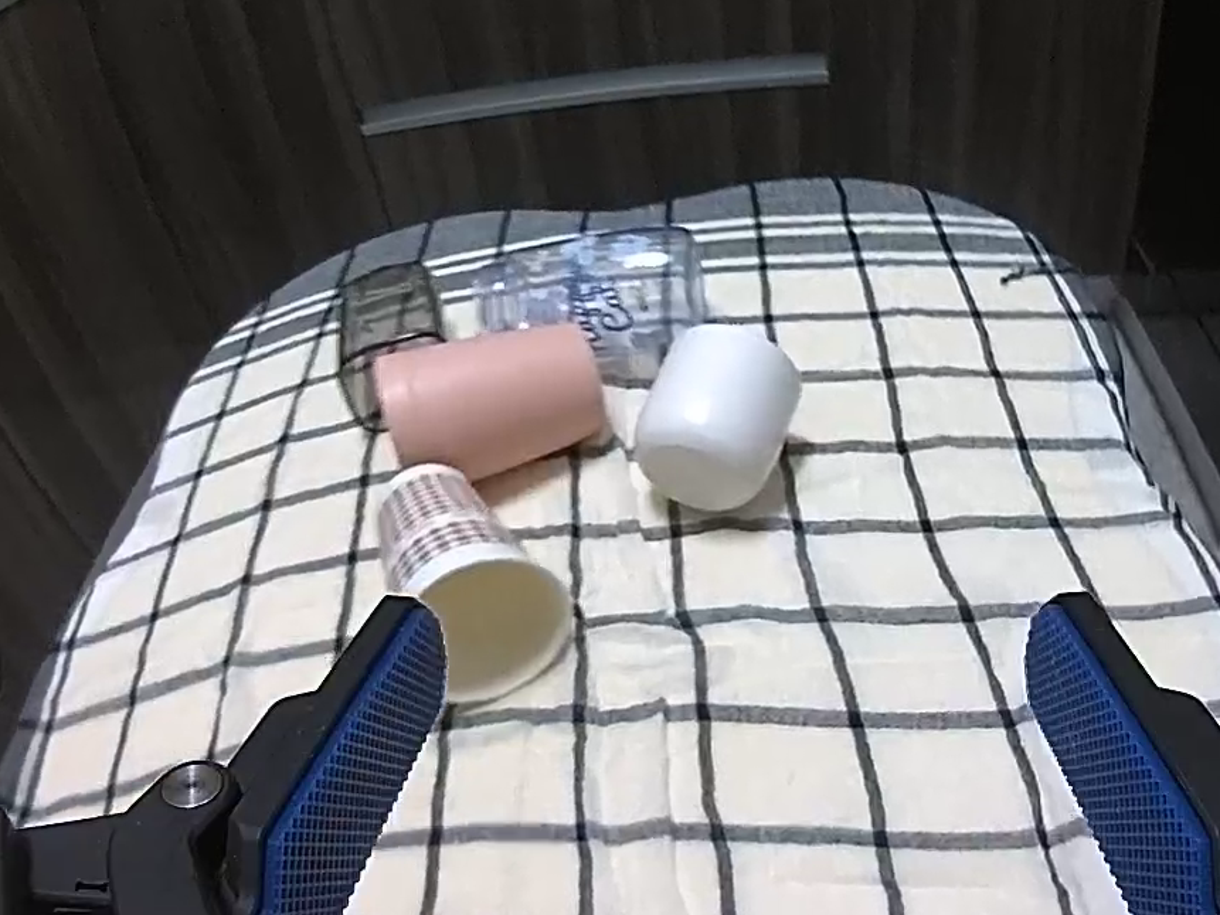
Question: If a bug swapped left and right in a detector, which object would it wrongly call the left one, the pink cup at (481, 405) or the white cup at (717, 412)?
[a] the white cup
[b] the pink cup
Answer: a

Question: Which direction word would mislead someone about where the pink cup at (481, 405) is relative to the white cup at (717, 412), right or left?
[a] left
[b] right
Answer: b

